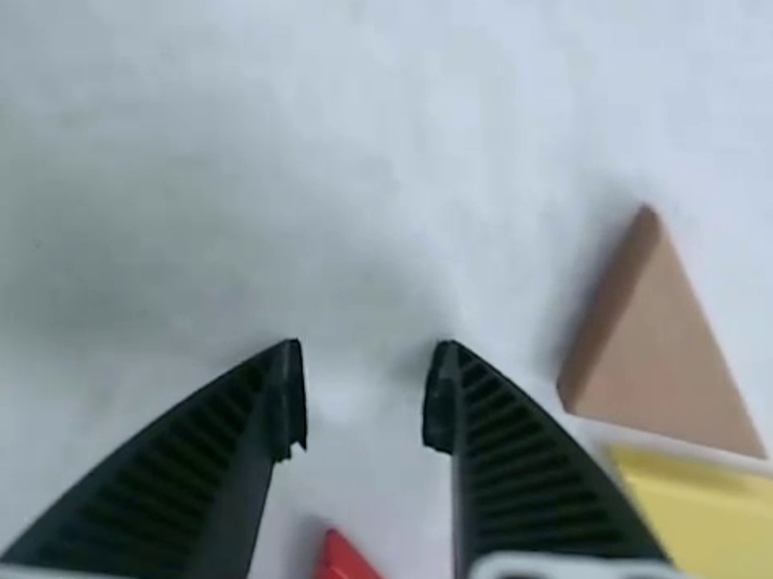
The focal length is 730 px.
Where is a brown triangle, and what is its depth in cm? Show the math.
Position in the image: (656, 339)
Opposite edges: (560, 396), (710, 329)
Apparent size = sqrt((710 - 560)^2 + (396 - 329)^2) = 164 px
True size ≈ 2.4 cm
Distance = focal length * true size / apparent size = 730 * 2.4 / 164 = 10.7 cm
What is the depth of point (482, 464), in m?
0.096
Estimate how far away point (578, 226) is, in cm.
10.9
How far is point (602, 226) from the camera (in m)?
0.109
